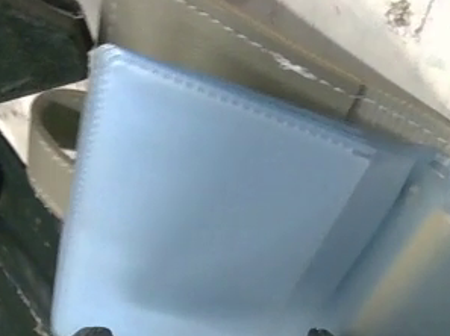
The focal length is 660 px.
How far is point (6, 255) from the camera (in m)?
0.30
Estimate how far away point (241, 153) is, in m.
0.12
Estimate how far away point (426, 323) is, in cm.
12.6
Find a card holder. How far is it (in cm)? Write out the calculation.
Location: (234, 192)
Edges: (71, 188), (340, 281)
Span in the image = sqrt((340 - 71)^2 + (281 - 188)^2) = 285 px
Real span: about 5.9 cm
Depth = focal length * real span / span in the image = 660 * 5.9 / 285 = 13.7 cm
